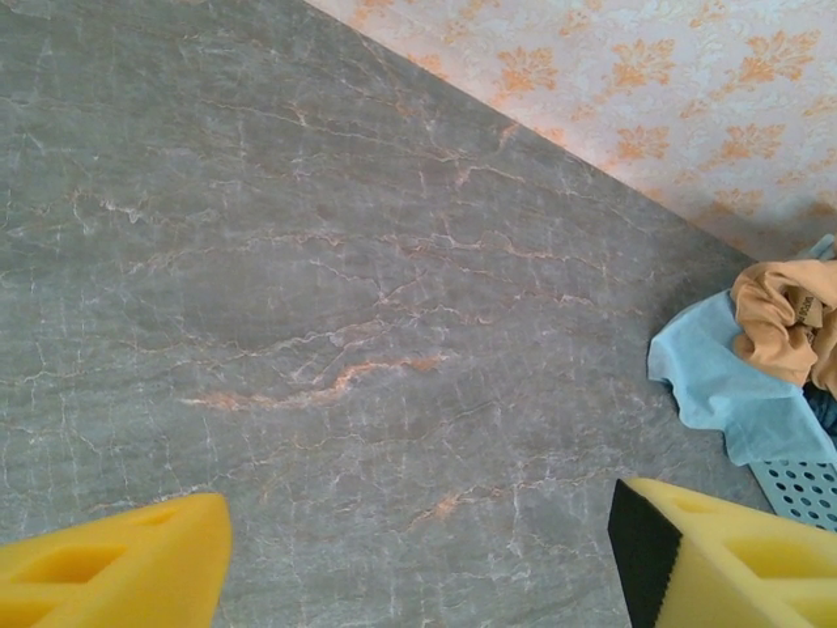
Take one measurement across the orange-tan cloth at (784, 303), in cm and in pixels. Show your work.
True size: about 9.9 cm
Edges: (784, 262), (784, 380)
Size in the image = 380 - 262 = 118 px
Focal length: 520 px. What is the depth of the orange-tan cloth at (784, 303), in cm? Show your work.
Distance from the camera = focal length * true size / size in the image = 520 * 9.9 / 118 = 43.6 cm
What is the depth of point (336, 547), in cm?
31.6
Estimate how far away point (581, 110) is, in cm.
47.1
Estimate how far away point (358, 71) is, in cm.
40.8
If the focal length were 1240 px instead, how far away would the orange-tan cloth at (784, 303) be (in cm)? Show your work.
Distance from the camera = focal length * true size / size in the image = 1240 * 9.9 / 118 = 104.0 cm
